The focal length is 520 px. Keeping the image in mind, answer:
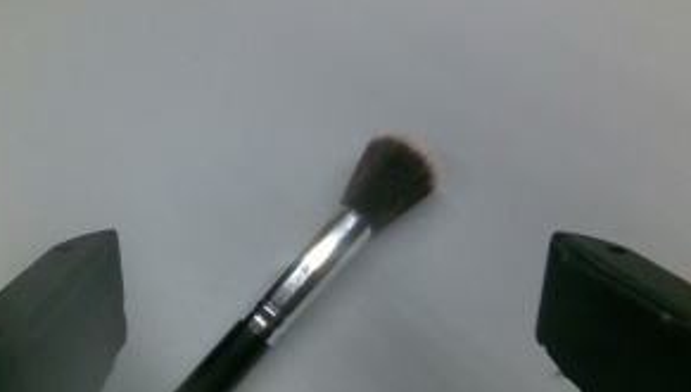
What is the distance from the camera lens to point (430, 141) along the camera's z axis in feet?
0.59

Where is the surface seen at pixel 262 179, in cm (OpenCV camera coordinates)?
(-2.8, -0.6, 17.3)

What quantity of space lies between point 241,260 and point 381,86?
3.20 inches

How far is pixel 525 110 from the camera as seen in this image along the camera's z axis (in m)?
0.19

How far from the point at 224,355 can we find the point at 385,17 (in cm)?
14.1

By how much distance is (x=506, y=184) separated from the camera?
0.17 m

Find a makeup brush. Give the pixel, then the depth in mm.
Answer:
(305,283), 147 mm

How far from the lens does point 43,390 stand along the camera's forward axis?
64 mm

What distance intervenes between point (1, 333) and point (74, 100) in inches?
5.93

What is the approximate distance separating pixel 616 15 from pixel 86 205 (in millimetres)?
204

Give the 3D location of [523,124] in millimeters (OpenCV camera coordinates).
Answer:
(60, -24, 185)

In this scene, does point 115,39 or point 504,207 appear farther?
point 115,39

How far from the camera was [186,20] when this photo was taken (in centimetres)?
20.6

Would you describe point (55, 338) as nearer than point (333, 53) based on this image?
Yes

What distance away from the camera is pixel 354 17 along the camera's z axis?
0.21 meters

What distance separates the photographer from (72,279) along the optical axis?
7.5 centimetres

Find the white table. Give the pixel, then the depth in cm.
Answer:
(552, 81), 19.3 cm

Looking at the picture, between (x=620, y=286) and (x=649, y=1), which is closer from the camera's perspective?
(x=620, y=286)

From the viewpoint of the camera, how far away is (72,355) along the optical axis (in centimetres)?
7.3
